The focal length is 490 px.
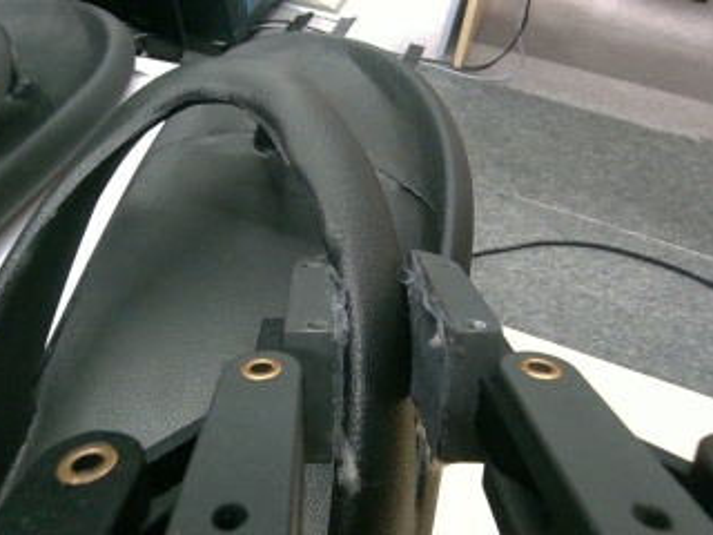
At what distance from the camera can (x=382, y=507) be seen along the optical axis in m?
0.085

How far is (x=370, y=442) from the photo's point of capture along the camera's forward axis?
0.279 ft

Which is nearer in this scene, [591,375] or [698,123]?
[591,375]

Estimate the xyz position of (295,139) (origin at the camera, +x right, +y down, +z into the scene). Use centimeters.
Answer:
(-1.4, -2.8, 10.6)

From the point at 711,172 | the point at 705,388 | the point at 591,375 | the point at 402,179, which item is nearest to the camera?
the point at 402,179

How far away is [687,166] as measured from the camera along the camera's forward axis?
129.8 cm

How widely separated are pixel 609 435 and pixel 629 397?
0.313 m

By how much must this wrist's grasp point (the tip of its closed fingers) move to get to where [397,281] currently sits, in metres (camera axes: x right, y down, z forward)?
(0.005, -0.006, -0.016)

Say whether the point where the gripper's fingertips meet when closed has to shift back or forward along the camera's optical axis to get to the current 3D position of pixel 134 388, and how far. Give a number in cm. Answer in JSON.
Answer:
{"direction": "forward", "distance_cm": 2.5}

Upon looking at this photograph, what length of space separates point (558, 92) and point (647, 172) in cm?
34.0

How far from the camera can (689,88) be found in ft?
4.767

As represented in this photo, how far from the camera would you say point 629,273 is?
1134 mm

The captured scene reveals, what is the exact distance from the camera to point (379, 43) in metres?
1.510

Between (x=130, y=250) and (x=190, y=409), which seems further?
(x=130, y=250)

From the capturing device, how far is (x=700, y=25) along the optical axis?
1607 mm

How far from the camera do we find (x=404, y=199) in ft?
0.526

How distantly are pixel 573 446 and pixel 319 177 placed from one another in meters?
0.066

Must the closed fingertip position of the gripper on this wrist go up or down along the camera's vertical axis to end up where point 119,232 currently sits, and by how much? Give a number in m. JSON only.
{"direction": "up", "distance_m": 0.021}

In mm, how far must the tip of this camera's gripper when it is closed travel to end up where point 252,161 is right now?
93

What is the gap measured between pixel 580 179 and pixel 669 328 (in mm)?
417

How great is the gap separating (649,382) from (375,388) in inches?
12.53

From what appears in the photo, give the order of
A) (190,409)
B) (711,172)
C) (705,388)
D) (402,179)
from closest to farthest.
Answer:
1. (190,409)
2. (402,179)
3. (705,388)
4. (711,172)

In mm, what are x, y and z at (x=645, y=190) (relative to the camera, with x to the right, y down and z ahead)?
(727, -194, 1253)

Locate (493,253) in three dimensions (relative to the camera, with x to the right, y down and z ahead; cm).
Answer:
(31.8, -3.4, 114.6)

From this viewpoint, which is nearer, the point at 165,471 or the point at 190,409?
the point at 165,471

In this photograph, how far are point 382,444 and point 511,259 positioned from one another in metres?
1.111

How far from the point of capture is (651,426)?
31.9 cm
